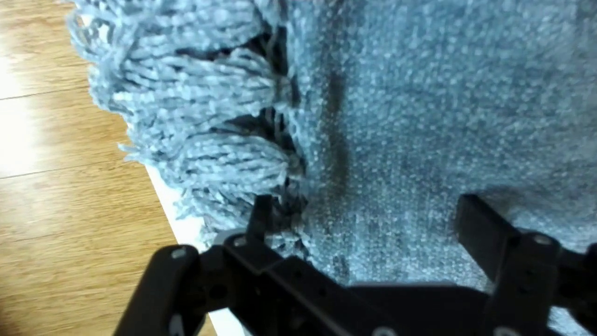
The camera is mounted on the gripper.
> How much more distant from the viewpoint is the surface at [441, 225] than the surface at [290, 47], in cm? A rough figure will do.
4 cm
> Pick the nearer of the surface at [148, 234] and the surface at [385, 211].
The surface at [385, 211]
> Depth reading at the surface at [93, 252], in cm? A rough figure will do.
73 cm
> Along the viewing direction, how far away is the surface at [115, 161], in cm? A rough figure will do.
64 cm
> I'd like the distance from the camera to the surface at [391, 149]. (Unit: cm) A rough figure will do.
14 cm
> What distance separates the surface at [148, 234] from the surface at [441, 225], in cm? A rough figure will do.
70 cm
